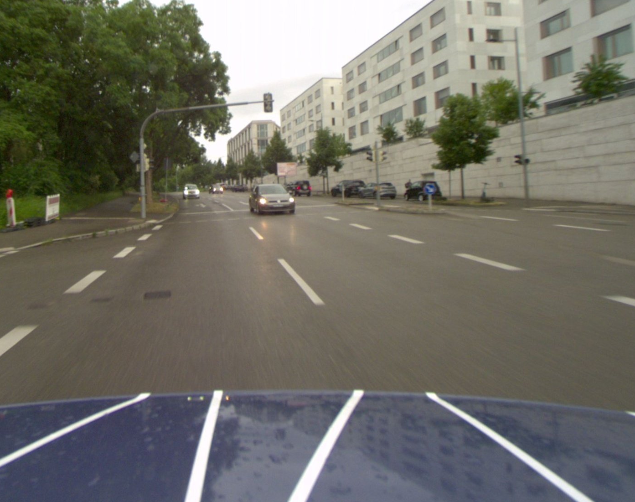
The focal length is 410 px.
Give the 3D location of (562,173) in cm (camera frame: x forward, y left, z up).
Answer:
(3113, -1521, 535)

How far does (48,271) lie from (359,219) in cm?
1168

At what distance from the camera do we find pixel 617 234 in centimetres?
1310

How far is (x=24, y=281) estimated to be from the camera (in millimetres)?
6872

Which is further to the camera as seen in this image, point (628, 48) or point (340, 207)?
point (628, 48)

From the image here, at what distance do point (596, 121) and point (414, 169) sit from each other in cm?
1777

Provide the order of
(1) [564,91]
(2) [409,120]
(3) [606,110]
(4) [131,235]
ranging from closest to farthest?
(4) [131,235], (3) [606,110], (1) [564,91], (2) [409,120]

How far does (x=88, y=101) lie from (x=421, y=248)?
67.9 ft

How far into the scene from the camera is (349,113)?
67.1 meters

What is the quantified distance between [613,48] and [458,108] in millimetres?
12938

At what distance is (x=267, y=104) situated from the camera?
1991cm

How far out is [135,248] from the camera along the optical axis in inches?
417

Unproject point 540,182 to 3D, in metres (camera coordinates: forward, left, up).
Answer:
(32.58, -14.60, 5.06)

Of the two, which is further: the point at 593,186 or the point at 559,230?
the point at 593,186

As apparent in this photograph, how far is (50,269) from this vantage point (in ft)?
26.0

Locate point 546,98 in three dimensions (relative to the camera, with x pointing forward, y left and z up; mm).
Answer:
(36957, -17588, 12487)

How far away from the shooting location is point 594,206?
87.3 ft

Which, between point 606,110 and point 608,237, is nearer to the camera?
point 608,237

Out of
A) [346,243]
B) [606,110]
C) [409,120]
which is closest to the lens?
[346,243]

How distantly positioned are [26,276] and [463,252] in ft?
29.2

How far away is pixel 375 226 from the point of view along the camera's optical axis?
14.6m

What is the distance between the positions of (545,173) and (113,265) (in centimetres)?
3121

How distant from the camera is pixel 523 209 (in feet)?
81.3
